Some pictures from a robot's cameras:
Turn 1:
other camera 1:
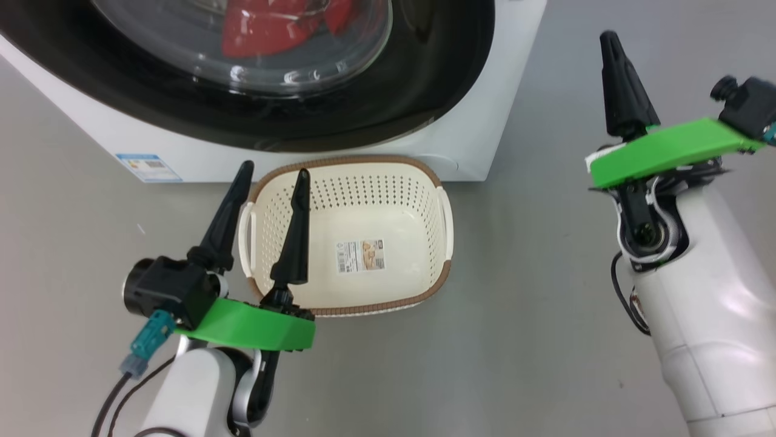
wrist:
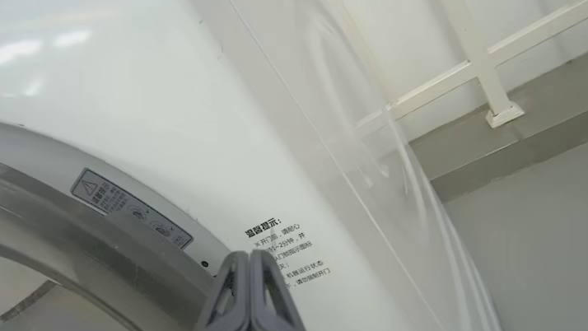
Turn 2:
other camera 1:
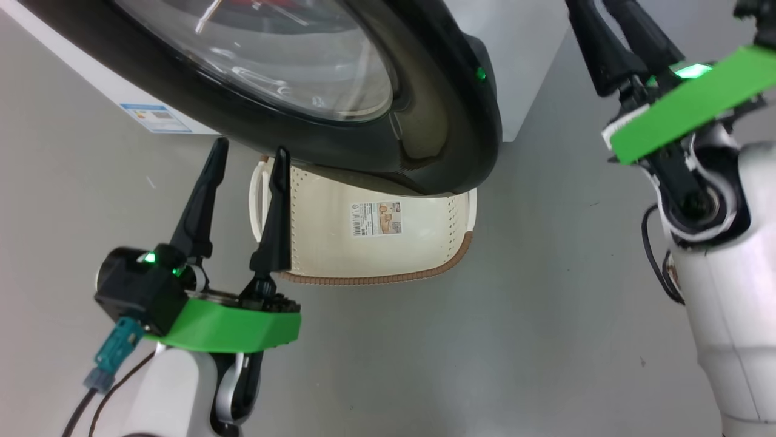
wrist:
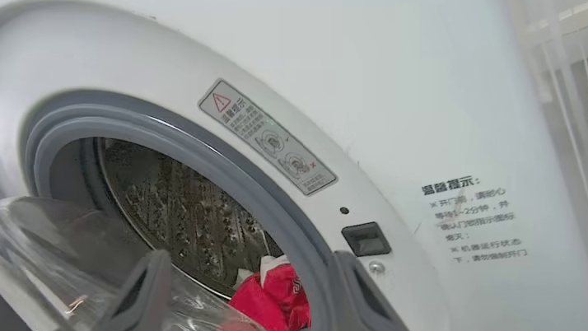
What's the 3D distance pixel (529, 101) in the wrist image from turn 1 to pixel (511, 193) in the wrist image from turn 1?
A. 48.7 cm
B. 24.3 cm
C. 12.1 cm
B
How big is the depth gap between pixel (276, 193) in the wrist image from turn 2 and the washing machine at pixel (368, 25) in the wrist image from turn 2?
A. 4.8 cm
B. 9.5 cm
B
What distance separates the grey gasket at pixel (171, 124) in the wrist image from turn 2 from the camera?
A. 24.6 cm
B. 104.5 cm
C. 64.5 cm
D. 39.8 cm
A
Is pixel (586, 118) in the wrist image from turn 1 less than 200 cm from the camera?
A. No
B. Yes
B
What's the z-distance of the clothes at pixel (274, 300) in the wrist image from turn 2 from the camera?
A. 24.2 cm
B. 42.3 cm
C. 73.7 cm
B
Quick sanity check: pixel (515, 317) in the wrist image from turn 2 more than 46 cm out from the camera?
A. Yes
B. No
B
